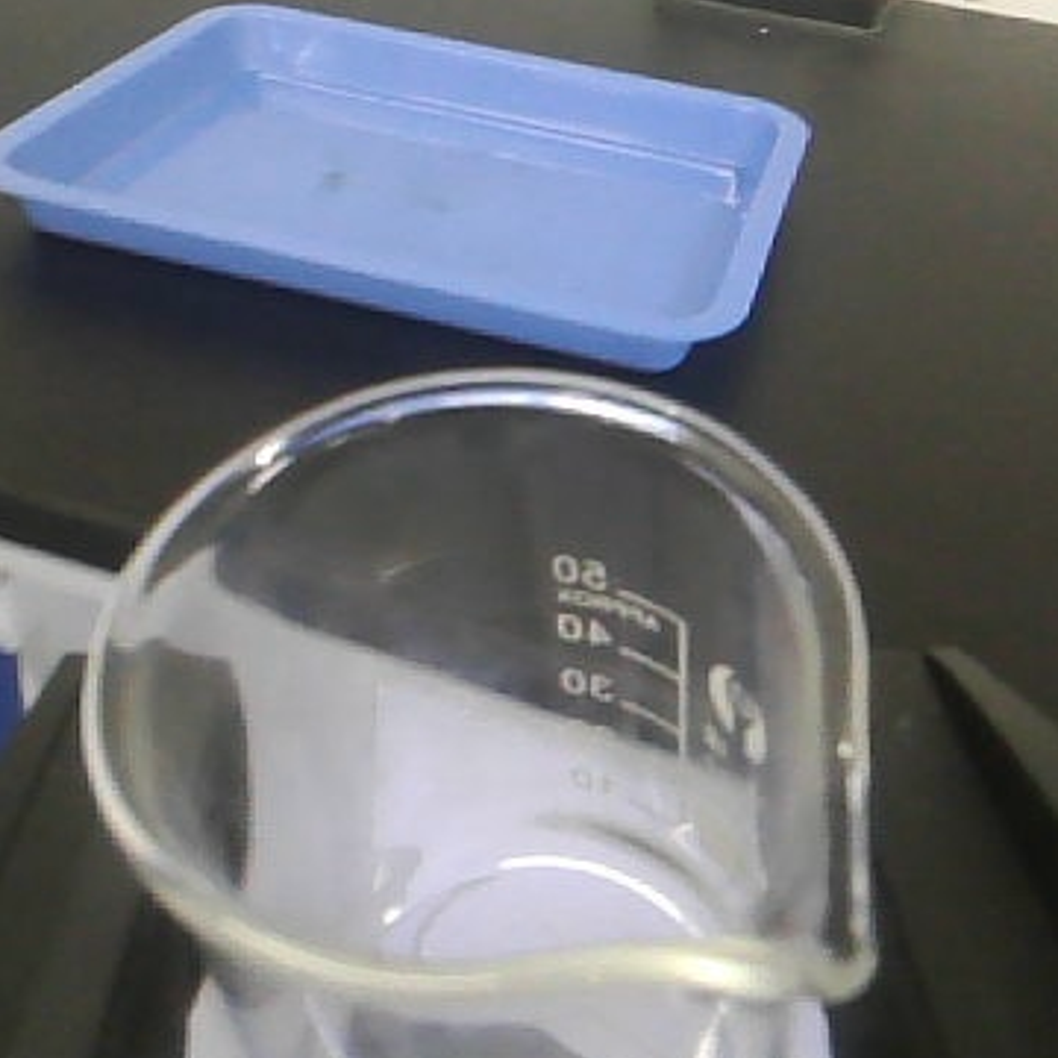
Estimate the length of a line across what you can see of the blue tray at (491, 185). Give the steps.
True size ≈ 32.7 cm
Endpoints: (73, 88), (768, 250)
Size in the image = √((768 - 73)² + (250 - 88)²) = 714 px
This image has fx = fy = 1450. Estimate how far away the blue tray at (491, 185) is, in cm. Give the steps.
Depth = focal length × true size / size in the image = 1450 × 32.7 / 714 = 66.4 cm
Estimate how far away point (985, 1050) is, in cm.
7.8
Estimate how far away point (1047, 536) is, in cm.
49.9
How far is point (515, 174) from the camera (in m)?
0.71
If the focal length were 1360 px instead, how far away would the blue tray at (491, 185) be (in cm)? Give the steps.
Depth = focal length × true size / size in the image = 1360 × 32.7 / 714 = 62.3 cm
